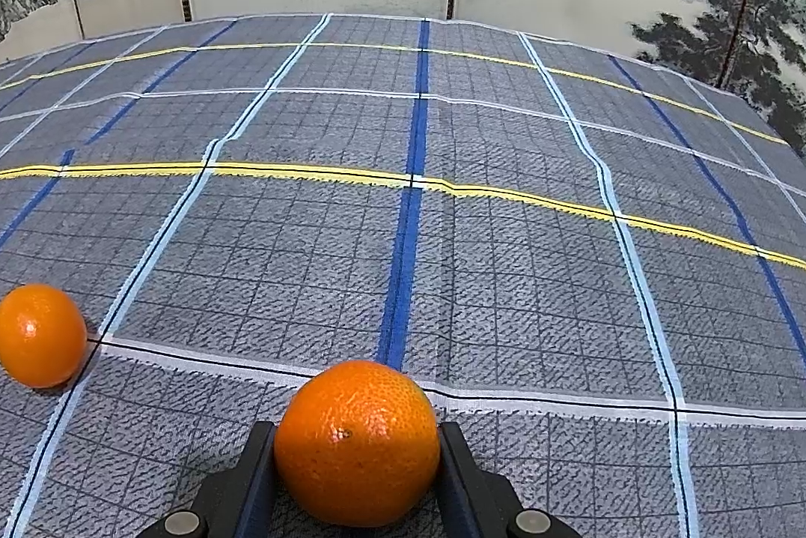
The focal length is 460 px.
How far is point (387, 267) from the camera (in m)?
0.172
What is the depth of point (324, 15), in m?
0.422
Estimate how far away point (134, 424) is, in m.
0.130
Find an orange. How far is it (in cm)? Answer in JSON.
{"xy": [355, 438], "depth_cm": 9.6}
